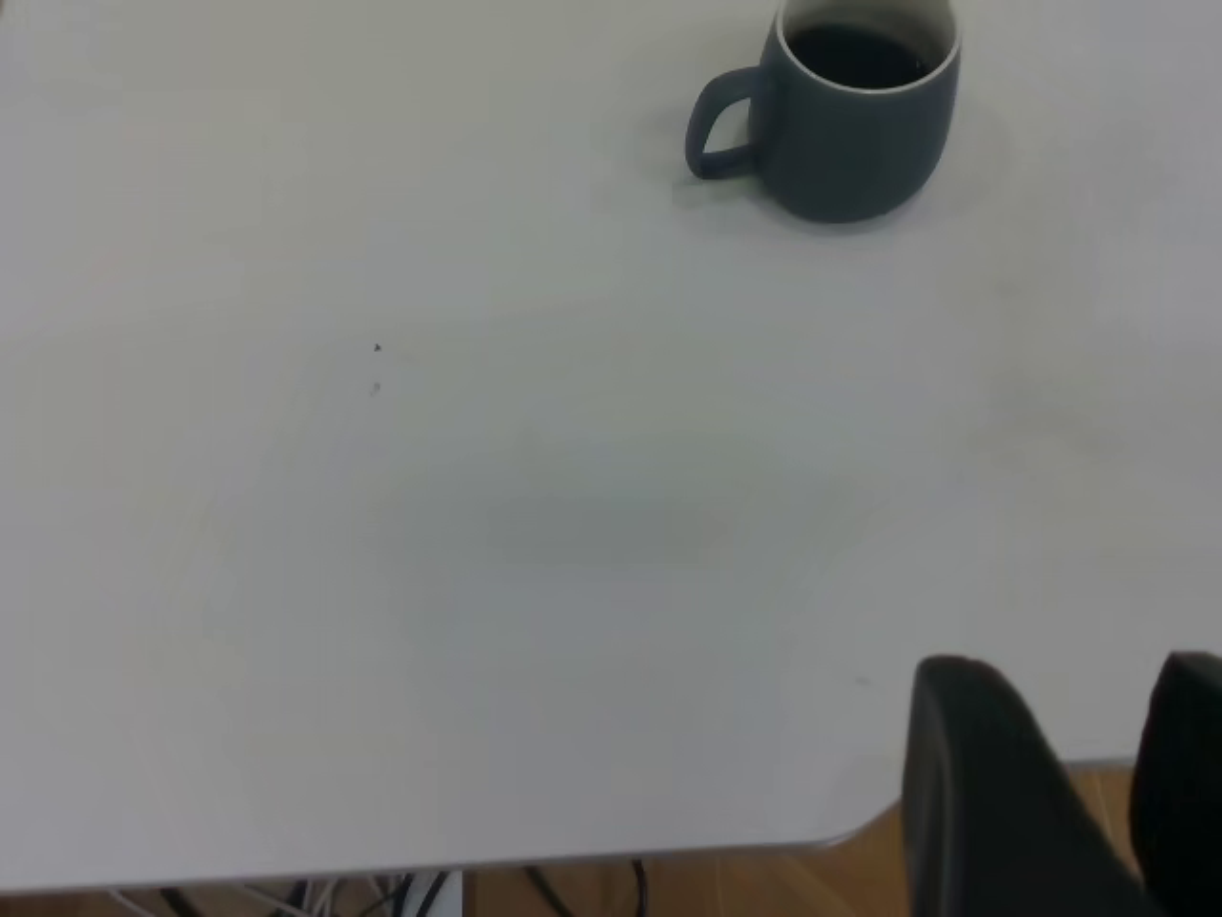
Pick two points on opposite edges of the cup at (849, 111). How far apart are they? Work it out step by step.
True size ≈ 11.7 cm
Opposite edges: (692, 111), (951, 111)
Apparent size = 951 - 692 = 259 px
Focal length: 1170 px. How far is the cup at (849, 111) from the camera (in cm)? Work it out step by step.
Depth = focal length · true size / apparent size = 1170 · 11.7 / 259 = 52.9 cm
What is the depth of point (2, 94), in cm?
61.9
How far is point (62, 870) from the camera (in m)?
0.447
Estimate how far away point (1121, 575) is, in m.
0.485
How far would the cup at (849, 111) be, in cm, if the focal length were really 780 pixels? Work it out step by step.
Depth = focal length · true size / apparent size = 780 · 11.7 / 259 = 35.2 cm
